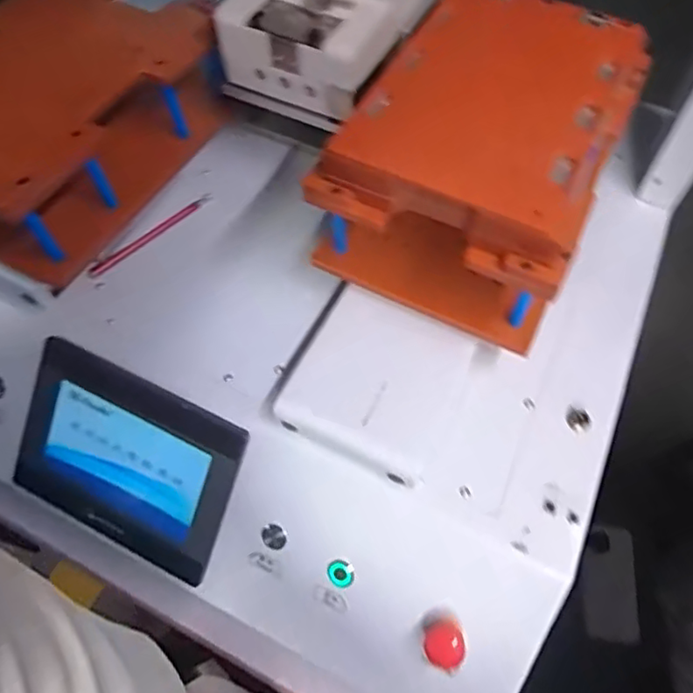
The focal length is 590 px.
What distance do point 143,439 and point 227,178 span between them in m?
0.263

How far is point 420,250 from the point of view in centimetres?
46.9

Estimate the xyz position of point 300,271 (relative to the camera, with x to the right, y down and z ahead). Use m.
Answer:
(-0.041, -0.071, 0.540)

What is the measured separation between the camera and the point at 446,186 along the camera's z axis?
0.369 metres

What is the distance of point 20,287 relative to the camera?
51.6 cm

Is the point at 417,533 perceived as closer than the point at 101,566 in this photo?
Yes

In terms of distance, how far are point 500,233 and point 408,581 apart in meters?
0.269

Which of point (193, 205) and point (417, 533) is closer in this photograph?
point (417, 533)

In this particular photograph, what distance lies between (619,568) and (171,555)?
0.842 m

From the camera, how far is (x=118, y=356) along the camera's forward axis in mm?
512

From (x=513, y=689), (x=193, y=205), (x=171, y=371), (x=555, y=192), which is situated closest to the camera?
(x=555, y=192)

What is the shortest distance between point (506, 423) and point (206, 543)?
0.261 metres

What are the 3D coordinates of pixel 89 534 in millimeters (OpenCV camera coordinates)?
(-227, 164, 560)

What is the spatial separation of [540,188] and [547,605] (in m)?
0.287

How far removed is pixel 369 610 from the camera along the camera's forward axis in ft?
1.546

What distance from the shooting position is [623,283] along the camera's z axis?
1.700ft

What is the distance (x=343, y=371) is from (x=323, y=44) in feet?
0.842

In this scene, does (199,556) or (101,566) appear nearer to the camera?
(199,556)

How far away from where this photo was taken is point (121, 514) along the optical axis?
0.534m

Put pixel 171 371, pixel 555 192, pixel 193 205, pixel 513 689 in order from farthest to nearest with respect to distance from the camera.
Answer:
1. pixel 193 205
2. pixel 171 371
3. pixel 513 689
4. pixel 555 192

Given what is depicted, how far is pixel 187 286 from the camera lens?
543 millimetres

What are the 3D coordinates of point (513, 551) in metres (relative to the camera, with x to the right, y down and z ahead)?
(0.120, 0.144, 0.429)

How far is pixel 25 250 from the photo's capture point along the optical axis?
0.485 m
